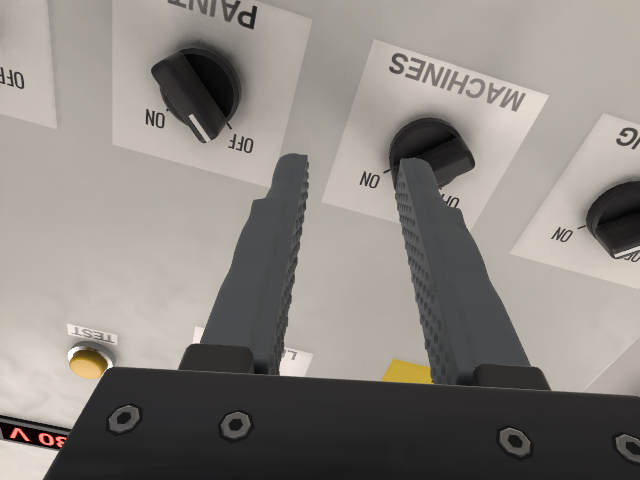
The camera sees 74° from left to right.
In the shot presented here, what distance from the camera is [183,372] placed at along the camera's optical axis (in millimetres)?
64

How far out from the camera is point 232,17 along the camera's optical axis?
0.18m

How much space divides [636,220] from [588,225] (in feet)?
0.07

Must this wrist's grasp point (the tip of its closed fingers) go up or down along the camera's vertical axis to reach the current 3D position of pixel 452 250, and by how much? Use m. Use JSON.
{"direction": "down", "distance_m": 0.028}

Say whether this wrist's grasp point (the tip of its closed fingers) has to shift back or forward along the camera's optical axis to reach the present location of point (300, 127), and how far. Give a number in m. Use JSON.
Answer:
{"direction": "forward", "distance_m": 0.039}

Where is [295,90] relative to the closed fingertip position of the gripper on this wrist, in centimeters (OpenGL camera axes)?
(-2.4, 4.4, -2.9)

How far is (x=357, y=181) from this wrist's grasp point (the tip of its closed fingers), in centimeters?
5.3

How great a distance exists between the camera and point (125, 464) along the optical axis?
0.05m

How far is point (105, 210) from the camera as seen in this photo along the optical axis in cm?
23.7

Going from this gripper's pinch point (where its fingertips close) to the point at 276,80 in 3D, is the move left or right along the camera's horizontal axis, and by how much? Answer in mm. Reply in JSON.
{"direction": "left", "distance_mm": 33}

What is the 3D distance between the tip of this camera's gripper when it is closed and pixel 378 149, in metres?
0.05

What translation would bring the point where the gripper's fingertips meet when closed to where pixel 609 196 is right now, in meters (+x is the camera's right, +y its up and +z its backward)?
(0.131, -0.004, -0.044)

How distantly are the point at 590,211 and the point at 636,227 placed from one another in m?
0.02

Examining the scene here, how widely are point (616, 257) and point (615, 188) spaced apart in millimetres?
35

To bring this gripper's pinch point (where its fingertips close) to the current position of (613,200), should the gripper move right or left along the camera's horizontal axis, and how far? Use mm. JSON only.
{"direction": "right", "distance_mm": 131}

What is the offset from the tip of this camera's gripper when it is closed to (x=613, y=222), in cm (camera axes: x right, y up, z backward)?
(13.4, -1.6, -4.5)

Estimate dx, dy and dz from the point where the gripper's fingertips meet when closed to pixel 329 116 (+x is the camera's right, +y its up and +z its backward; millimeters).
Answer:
(-8, 33, -35)

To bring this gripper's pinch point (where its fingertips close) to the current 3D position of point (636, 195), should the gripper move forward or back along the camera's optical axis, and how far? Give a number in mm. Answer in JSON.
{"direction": "forward", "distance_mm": 39}

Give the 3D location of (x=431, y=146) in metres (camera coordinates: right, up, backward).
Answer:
(0.052, 0.043, -0.197)

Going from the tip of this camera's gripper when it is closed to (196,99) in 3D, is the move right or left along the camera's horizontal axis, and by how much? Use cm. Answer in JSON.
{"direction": "left", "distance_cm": 6.4}
